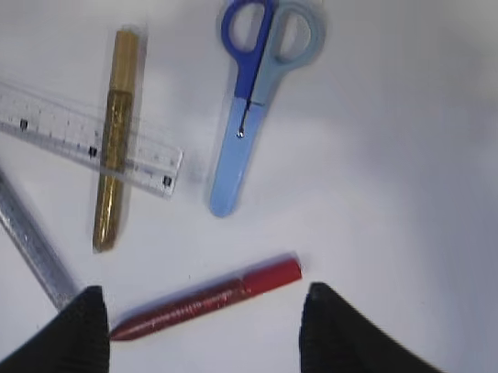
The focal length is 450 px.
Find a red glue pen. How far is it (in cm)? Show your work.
Pixel: (206, 297)
Endpoints: (200, 289), (209, 313)
Size in the image = √((209 − 200)² + (313 − 289)²) = 26 px
Physical size ≈ 1.5 cm
Distance from the camera = focal length × physical size ÷ size in the image = 450 × 1.5 ÷ 26 = 26.0 cm
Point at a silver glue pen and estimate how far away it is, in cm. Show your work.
Pixel: (19, 223)
Endpoints: (5, 229), (29, 213)
Size in the image = √((29 − 5)² + (229 − 213)²) = 29 px
Physical size ≈ 1.8 cm
Distance from the camera = focal length × physical size ÷ size in the image = 450 × 1.8 ÷ 29 = 27.9 cm
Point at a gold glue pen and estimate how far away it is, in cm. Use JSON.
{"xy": [115, 137], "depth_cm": 26.3}
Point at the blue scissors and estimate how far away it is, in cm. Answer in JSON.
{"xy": [252, 102], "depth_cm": 24.9}
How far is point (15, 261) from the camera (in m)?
0.30
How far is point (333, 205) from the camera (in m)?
0.26
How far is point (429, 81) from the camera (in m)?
0.24
